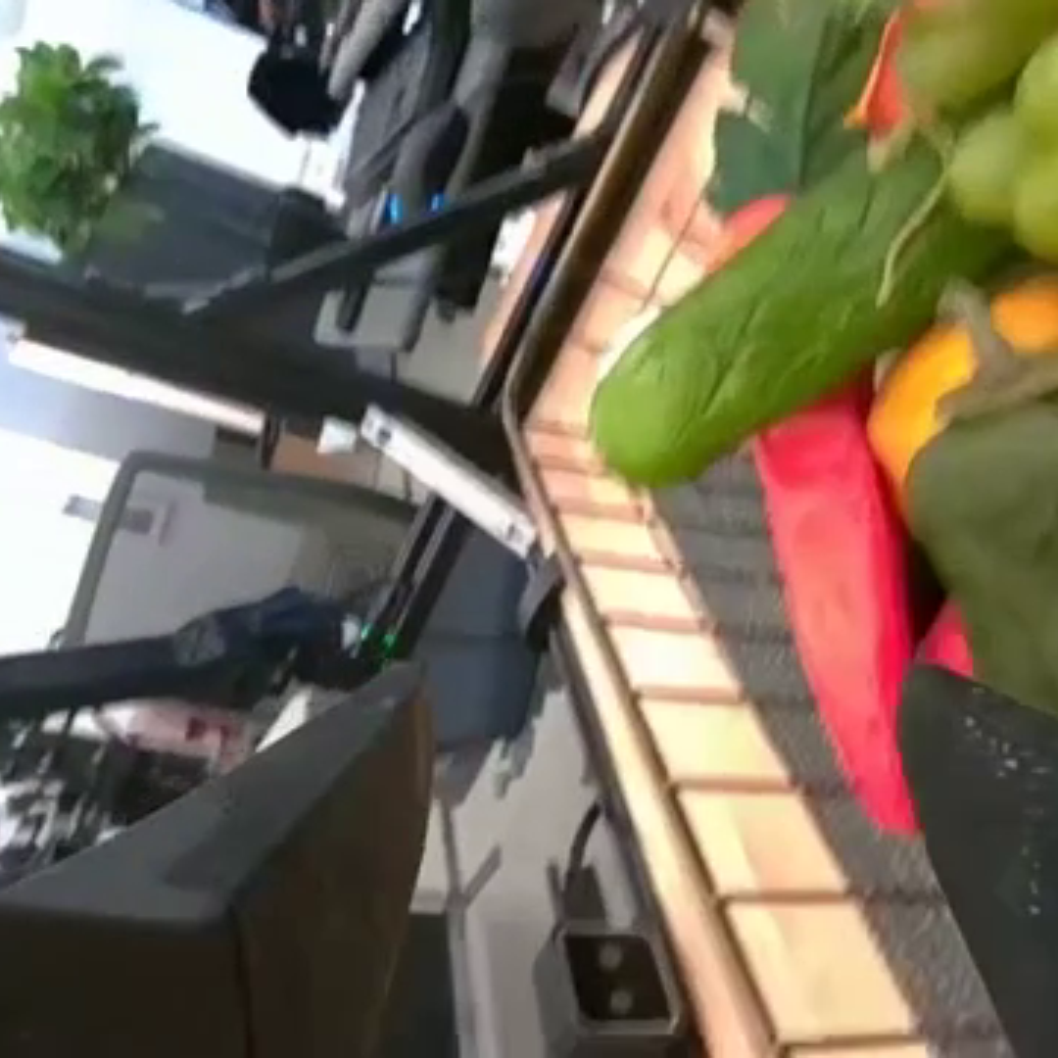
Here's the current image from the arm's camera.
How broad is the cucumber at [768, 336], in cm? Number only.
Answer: 3.3
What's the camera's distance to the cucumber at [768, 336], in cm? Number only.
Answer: 18.8
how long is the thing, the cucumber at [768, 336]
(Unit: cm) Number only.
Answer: 7.9
